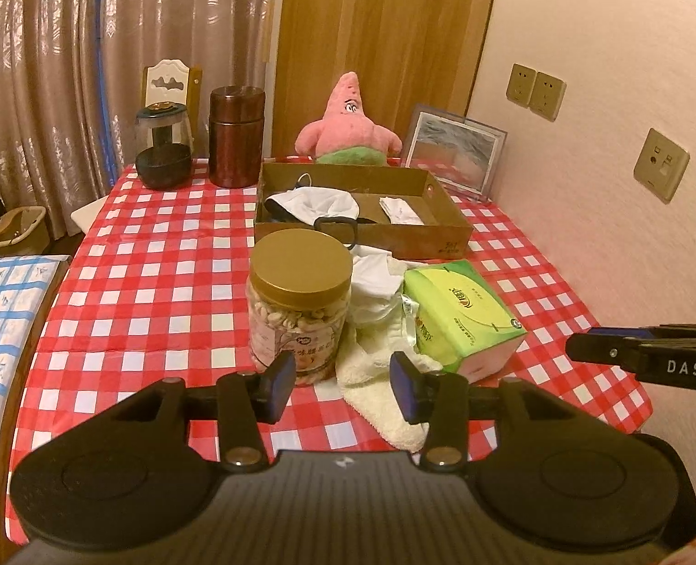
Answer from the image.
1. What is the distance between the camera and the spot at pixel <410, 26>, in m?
I'd estimate 0.619 m.
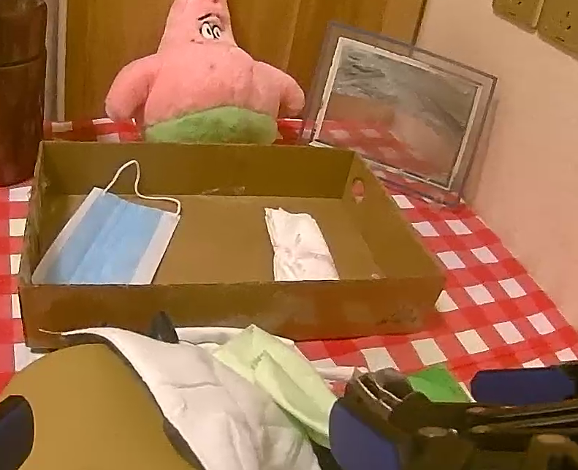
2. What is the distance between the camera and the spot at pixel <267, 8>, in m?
I'd estimate 0.683 m.
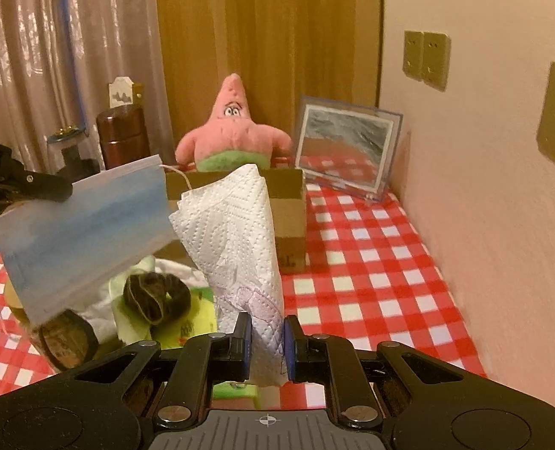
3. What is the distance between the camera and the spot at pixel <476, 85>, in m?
I'd estimate 0.322 m.
